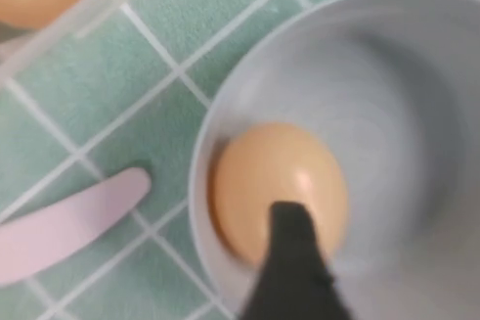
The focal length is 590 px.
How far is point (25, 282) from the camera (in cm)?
23.4
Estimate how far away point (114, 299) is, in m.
0.24
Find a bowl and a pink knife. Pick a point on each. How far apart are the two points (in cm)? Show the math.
Bowl: at (408, 77), depth ≈ 21.6 cm
Pink knife: at (11, 252), depth ≈ 22.8 cm
Difference across the image ≈ 16.1 cm
Depth difference = 22.8 - 21.6 = 1.2 cm
Total distance = sqrt(difference across the image^2 + depth difference^2) = sqrt(16.1^2 + 1.2^2) = 16.1 cm
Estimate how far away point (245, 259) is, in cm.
20.3
